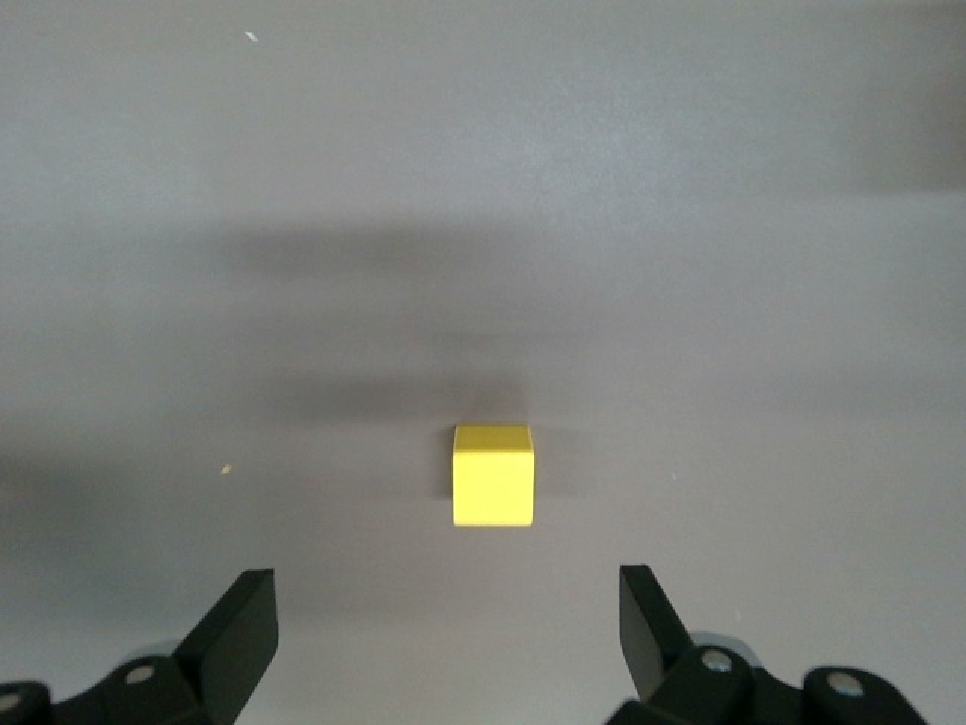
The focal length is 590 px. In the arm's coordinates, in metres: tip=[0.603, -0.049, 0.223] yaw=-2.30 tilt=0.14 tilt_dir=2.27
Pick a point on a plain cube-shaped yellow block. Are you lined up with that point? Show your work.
Plain cube-shaped yellow block: at (494, 461)
Going straight down, the gripper lands at: (473, 370)
Error right in the image ≈ 0.013 m
Error up in the image ≈ -0.045 m
Image right, in the arm's axes = (cos(yaw), sin(yaw)) = (cos(-2.30), sin(-2.30)) = (-0.666, -0.746)
Image up, in the arm's axes = (-sin(yaw), cos(yaw)) = (0.746, -0.666)
Move = error right * image right + error up * image up = 0.013 * (-0.666, -0.746) + (-0.045) * (0.746, -0.666) = (-0.042, 0.020) m
Goal = tip + move = (0.603, -0.049) + (-0.042, 0.020) = (0.561, -0.029) m
Distance to move = sqrt((-0.042)^2 + 0.020^2) = 0.047 m
Lined up (within 0.02 m)? 0.047 >= 0.02, so no
